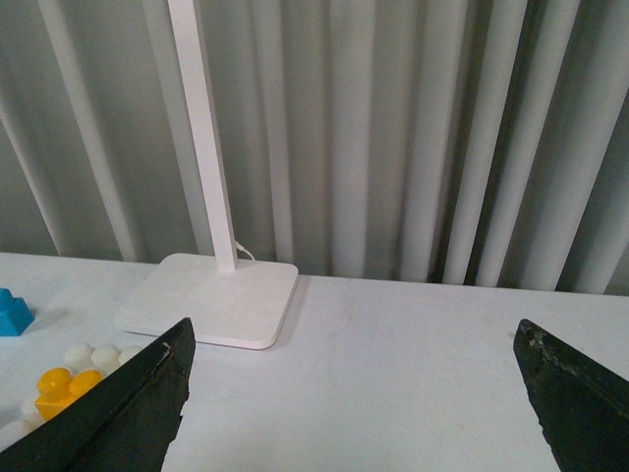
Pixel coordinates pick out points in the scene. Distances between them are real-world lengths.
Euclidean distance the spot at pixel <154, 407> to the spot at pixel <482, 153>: 49 centimetres
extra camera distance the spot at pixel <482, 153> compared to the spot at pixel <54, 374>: 11 centimetres
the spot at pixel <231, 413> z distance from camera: 39 centimetres
